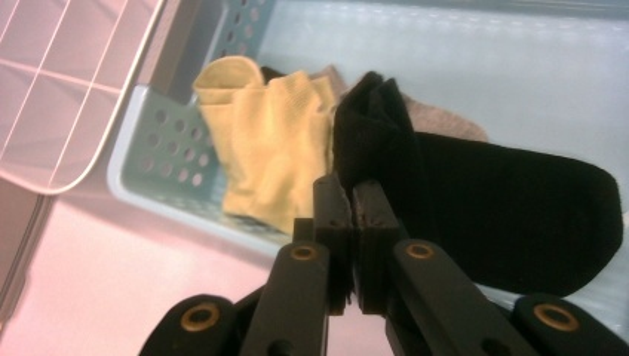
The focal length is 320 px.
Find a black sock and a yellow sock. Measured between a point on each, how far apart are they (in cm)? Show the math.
Black sock: at (503, 215), depth: about 19.0 cm
Yellow sock: at (275, 156), depth: about 19.3 cm
Difference in the image plane: about 14.0 cm
Depth difference = 19.3 - 19.0 = 0.3 cm
Total distance = sqrt(difference in the image plane^2 + depth difference^2) = sqrt(14.0^2 + 0.3^2) = 14.0 cm
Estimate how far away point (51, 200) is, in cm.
30.8
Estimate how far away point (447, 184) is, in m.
0.20
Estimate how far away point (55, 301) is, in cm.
28.8
